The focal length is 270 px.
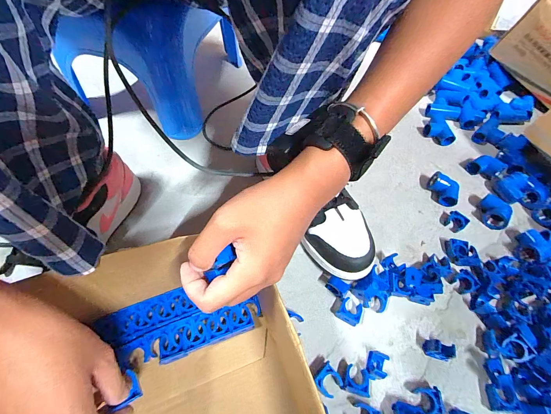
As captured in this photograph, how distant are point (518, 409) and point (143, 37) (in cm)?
64.6

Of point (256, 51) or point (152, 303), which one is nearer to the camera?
point (256, 51)

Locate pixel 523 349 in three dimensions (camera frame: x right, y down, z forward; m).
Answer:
(0.287, 0.164, 0.309)

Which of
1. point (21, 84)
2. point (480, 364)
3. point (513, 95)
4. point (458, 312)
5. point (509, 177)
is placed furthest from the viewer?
point (513, 95)

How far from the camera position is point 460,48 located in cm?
20.2

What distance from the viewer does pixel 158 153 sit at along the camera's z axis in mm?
463

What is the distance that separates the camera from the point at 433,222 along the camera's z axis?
0.428 metres

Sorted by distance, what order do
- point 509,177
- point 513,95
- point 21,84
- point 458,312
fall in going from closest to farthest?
point 21,84, point 458,312, point 509,177, point 513,95

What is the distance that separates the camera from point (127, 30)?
365 millimetres

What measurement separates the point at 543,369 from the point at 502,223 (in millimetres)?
197

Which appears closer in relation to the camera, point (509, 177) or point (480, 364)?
point (480, 364)

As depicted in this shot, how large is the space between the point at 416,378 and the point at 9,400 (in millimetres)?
363

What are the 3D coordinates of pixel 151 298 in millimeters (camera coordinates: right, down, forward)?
(-147, 108, 316)

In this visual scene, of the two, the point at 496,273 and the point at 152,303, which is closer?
the point at 152,303

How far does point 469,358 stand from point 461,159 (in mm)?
350

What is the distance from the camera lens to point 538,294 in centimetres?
35.8

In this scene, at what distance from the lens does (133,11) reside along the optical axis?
1.179 ft

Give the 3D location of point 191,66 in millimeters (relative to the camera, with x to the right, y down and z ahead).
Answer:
(-135, -225, 430)

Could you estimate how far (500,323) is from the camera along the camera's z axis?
329 mm

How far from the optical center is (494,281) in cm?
36.6

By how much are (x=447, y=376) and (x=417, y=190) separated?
27.7 centimetres

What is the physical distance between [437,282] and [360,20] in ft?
1.030

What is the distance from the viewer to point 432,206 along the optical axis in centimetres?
44.7
